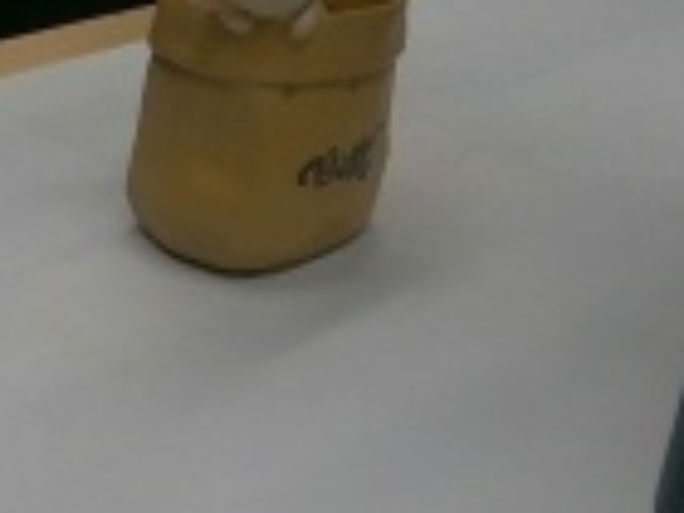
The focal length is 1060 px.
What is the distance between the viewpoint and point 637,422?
11.32 inches

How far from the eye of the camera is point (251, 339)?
0.982 ft

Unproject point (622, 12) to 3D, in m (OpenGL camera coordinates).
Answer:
(0.146, 0.130, -0.651)

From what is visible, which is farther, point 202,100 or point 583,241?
point 583,241

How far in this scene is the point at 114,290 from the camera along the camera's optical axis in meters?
0.31

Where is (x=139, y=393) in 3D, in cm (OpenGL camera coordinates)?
(-5.2, -3.5, -26.8)

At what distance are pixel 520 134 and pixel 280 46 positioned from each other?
0.599 feet

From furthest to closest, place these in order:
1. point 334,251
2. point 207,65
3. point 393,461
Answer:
1. point 334,251
2. point 207,65
3. point 393,461

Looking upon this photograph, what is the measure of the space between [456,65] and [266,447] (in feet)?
1.04

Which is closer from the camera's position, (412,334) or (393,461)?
(393,461)

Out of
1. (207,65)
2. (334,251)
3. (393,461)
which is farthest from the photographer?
(334,251)

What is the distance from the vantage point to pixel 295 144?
1.034ft

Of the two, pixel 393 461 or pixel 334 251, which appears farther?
pixel 334 251

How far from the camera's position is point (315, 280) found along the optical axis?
1.092ft

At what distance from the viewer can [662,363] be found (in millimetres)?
316

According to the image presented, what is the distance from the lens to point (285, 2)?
0.29 metres

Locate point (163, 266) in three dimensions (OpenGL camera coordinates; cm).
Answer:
(-5.5, -0.3, -33.0)

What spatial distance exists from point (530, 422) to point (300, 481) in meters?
0.07

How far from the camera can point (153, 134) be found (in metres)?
0.33

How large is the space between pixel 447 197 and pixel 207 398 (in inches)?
6.22

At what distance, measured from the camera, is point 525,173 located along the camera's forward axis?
0.43 meters

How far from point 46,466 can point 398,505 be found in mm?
81

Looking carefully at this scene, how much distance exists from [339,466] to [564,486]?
0.05 m
